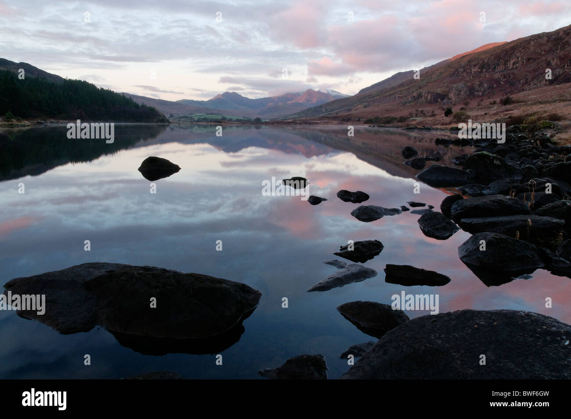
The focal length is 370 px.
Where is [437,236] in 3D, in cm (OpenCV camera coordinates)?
(592, 106, 1445)

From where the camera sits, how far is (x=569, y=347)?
5.41 metres

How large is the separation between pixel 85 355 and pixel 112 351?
0.46m

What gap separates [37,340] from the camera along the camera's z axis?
24.0ft

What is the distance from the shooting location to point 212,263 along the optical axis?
37.4 ft

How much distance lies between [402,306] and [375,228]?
6551 mm

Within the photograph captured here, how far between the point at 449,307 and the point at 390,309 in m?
1.92

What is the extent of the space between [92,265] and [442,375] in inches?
340

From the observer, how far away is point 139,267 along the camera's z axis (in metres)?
9.09

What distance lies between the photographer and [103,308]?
26.2ft

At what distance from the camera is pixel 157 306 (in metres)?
7.70

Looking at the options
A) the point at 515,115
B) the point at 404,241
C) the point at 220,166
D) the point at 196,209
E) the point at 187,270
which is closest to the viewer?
the point at 187,270

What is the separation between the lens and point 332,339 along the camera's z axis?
7.54 meters

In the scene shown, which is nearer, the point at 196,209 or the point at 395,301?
the point at 395,301

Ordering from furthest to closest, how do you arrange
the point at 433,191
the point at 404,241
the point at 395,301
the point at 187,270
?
the point at 433,191 > the point at 404,241 > the point at 187,270 > the point at 395,301

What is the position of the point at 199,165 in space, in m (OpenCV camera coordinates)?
(-7.97, -4.10, 34.22)

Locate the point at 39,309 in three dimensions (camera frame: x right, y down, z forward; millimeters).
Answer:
(-5417, 2208, 8164)

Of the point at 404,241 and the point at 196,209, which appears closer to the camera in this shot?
the point at 404,241

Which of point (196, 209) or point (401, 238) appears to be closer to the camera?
point (401, 238)

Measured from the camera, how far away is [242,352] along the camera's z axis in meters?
7.12

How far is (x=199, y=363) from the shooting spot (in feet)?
22.4

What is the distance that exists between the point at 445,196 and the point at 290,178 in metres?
9.90

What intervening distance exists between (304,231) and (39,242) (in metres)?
9.65
